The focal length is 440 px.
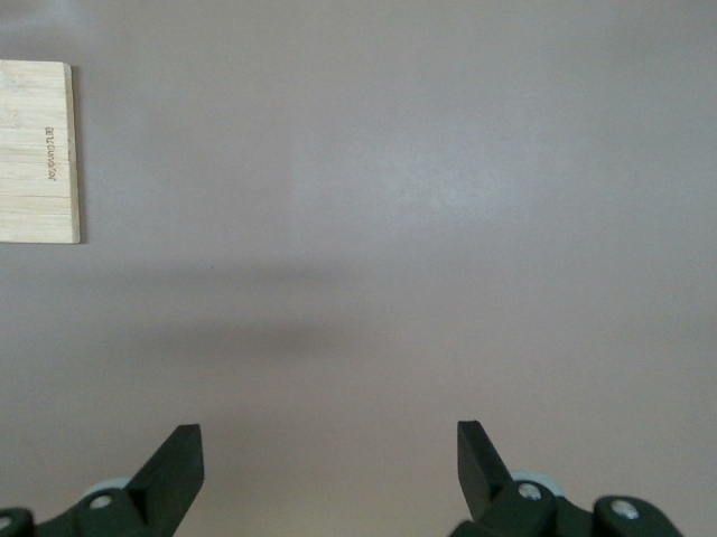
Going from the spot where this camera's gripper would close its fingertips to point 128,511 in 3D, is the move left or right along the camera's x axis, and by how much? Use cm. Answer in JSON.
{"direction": "left", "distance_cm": 4.4}

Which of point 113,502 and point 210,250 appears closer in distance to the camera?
point 113,502

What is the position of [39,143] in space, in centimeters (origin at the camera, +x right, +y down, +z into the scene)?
(-43.1, -17.0, 57.6)

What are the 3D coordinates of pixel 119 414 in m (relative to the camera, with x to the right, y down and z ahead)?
(-0.357, 0.213, 0.635)

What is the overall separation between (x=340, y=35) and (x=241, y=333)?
0.431 metres

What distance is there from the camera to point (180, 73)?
0.578 m

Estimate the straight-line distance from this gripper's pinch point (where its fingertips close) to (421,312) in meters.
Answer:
0.462

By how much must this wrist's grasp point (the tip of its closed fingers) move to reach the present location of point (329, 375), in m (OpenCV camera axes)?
(-0.034, 0.092, 0.463)

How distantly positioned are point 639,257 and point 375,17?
49.0 centimetres

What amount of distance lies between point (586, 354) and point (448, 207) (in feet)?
0.959

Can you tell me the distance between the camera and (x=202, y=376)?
2.059 feet

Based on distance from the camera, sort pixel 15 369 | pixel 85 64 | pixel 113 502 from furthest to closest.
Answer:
1. pixel 15 369
2. pixel 85 64
3. pixel 113 502

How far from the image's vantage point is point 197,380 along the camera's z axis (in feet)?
2.062

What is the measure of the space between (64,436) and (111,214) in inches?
13.46

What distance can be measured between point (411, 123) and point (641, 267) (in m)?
0.381

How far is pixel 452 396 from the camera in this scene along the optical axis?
24.79 inches

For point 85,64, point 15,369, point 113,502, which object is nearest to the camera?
point 113,502

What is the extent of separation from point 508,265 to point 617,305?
0.557 feet

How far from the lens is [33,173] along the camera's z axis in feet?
1.904

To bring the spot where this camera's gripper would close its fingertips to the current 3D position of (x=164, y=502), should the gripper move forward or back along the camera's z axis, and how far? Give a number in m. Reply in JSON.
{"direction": "back", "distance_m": 0.043}

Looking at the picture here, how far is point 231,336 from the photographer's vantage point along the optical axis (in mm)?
620

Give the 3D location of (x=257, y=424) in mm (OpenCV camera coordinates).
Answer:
(-153, 227, 636)

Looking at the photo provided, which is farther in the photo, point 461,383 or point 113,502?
point 461,383

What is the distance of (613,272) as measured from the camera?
1.992ft

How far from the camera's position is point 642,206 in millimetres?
596

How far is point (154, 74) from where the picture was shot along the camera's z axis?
1.897ft

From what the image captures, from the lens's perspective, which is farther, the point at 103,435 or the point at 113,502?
the point at 103,435
